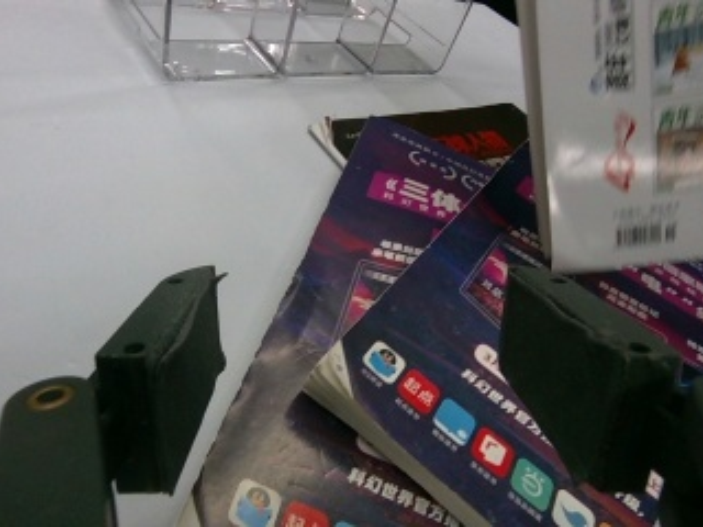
Give me the depth of the point at 225,471. Measure in cm.
13.2cm
Give me the depth of the darker cover at 429,126. Measure in cm.
33.3cm
Give me the depth of the point at 460,295. Measure in cm.
20.1cm
Give me the depth of the point at 409,306. Measure in cm.
18.6cm
Give me the depth of the point at 431,264. Measure in cm.
20.6cm
Give me the depth of the point at 657,446. Measure in cm.
7.0cm
